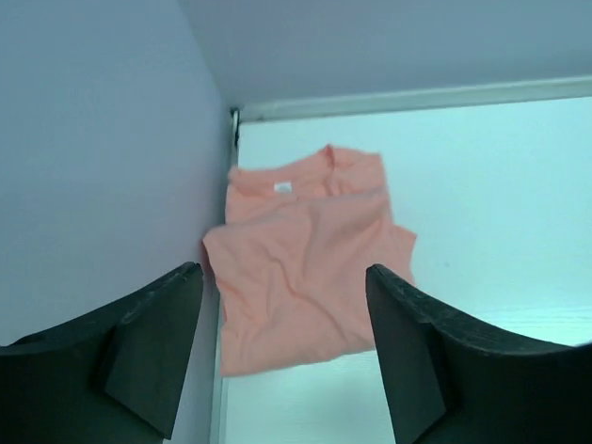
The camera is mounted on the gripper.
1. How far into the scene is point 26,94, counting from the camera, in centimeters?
approximately 21.6 cm
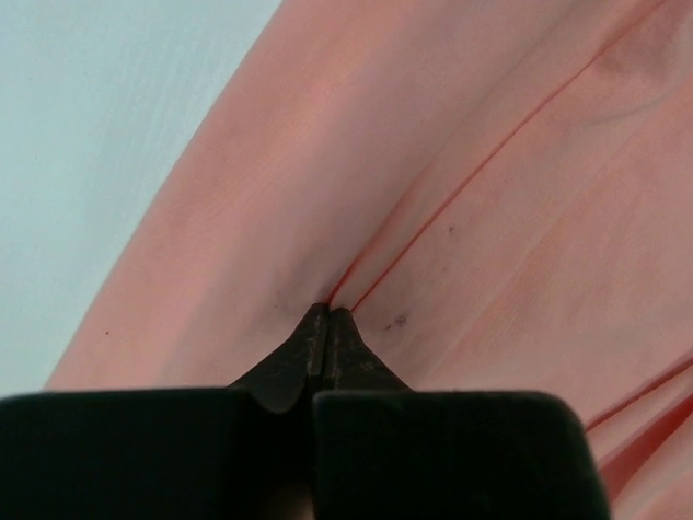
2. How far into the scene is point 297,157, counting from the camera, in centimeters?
approximately 13.6 cm
